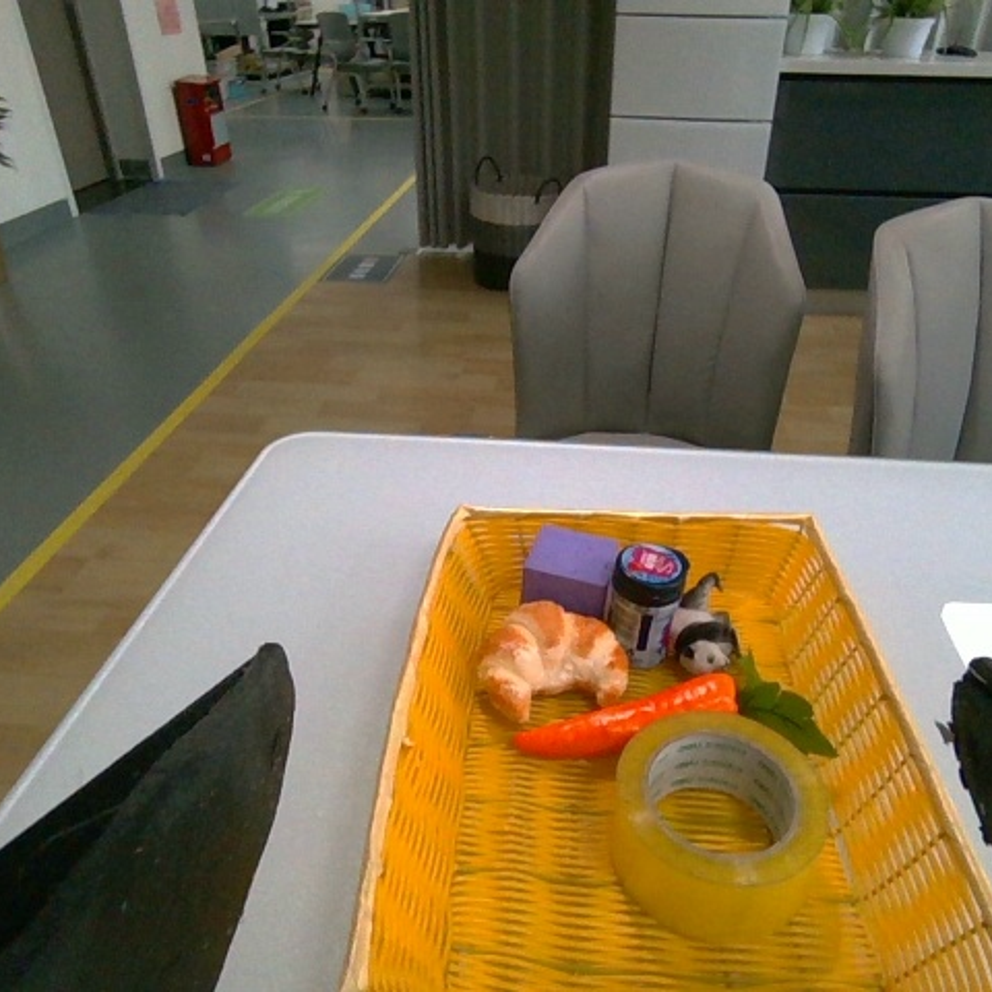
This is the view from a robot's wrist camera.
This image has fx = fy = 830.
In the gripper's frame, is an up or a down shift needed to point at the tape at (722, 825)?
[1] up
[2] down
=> [2]
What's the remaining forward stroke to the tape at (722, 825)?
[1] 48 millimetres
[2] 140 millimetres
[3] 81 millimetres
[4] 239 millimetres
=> [4]
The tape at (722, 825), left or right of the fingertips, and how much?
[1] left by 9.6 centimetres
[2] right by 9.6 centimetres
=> [2]
